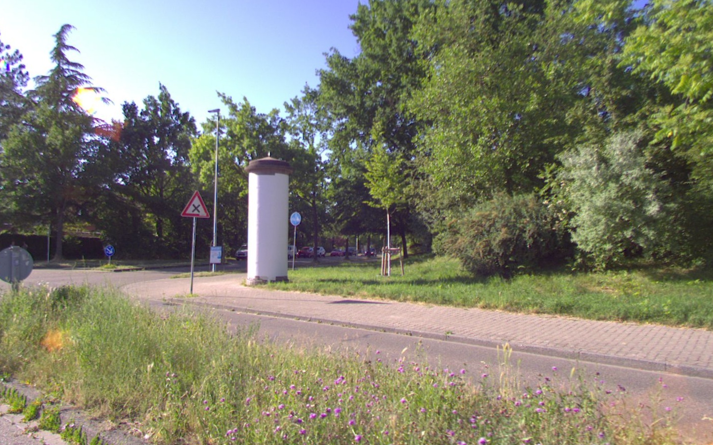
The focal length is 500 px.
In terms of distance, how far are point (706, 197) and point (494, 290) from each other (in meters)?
4.87

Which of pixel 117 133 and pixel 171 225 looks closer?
pixel 117 133

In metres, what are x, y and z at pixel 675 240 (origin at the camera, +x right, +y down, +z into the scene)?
(7.10, 0.40, 12.18)

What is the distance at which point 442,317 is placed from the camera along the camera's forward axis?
34.3 feet

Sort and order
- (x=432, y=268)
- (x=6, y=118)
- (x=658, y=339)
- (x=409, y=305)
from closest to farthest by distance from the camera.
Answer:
(x=658, y=339)
(x=409, y=305)
(x=432, y=268)
(x=6, y=118)

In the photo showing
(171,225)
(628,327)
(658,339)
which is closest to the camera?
(658,339)

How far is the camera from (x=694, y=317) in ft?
32.0

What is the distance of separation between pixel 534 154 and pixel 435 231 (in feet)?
19.6

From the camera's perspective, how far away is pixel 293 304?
12.6 m

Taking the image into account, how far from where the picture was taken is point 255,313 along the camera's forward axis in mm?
11221

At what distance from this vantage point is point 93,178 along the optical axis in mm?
39758

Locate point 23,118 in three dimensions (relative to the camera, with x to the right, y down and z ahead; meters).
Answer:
(-29.15, -8.89, 41.41)

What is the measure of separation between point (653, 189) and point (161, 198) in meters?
43.5

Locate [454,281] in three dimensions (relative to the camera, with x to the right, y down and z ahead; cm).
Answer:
(285, 171, 1529)

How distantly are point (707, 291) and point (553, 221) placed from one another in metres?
4.39

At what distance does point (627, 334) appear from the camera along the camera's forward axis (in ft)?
29.0

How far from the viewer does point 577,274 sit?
1392cm

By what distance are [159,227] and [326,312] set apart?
40.2 metres

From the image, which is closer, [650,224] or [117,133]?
[650,224]

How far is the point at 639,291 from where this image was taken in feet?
39.5

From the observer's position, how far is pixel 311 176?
2915cm

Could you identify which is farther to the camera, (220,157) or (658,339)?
(220,157)

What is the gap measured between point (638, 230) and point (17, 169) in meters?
35.9
